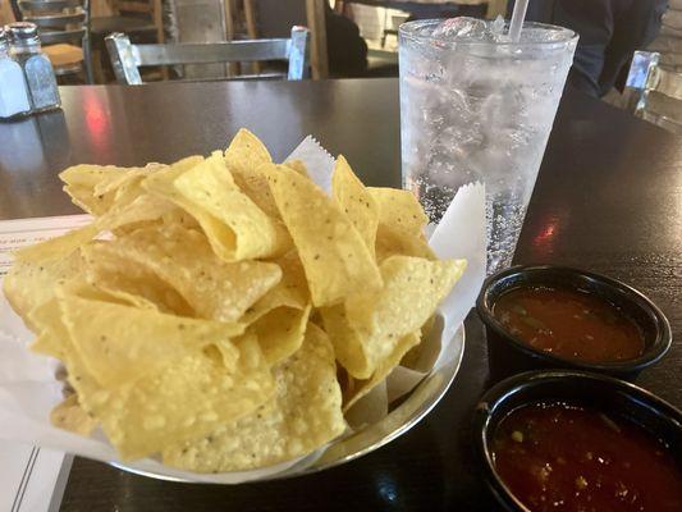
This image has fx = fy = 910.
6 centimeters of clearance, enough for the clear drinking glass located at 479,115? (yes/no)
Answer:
no
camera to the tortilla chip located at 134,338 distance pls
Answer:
approximately 36.4 centimeters
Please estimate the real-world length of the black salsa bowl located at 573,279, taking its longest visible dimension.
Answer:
approximately 9.5 centimeters
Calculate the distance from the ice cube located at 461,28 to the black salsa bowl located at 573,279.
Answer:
approximately 17.4 centimeters
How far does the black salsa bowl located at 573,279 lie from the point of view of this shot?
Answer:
approximately 48.2 centimeters
